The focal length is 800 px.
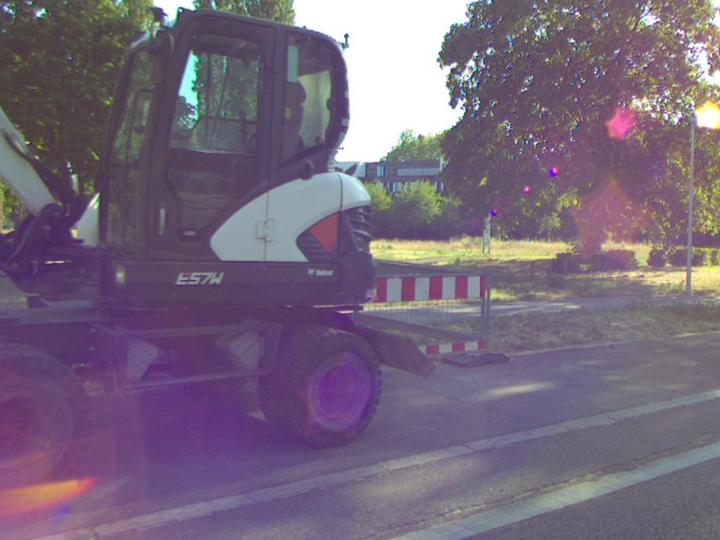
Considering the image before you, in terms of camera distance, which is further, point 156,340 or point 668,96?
point 668,96

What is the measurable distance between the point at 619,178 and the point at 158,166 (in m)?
24.6

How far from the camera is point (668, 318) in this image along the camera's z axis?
13839mm

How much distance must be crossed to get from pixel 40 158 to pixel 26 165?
0.53 ft

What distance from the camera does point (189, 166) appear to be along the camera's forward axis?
5.20 metres

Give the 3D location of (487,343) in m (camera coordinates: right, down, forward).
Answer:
(1.65, 0.91, 10.18)

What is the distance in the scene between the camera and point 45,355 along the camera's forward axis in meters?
4.55

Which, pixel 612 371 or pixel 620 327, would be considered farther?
pixel 620 327

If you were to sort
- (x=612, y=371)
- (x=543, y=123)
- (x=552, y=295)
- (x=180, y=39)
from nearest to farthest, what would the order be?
(x=180, y=39) < (x=612, y=371) < (x=552, y=295) < (x=543, y=123)

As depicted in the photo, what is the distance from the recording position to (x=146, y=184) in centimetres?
505

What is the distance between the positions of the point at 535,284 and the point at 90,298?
15.1 meters

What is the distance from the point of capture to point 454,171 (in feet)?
111

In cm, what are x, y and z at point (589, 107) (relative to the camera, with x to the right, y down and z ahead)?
(831, -565, 2820)

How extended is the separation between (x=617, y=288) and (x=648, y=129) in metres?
12.3

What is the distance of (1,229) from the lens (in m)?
5.44

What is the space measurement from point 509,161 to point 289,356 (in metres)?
26.4

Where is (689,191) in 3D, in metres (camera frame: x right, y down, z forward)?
(12.62, -2.90, 29.63)

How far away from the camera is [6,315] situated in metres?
5.15

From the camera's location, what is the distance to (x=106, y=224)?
19.1 feet

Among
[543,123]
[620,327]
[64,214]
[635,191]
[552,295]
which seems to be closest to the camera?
[64,214]

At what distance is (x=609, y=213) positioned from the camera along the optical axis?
27.9 m

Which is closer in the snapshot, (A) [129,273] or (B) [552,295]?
(A) [129,273]

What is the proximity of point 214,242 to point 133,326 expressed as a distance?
704 millimetres
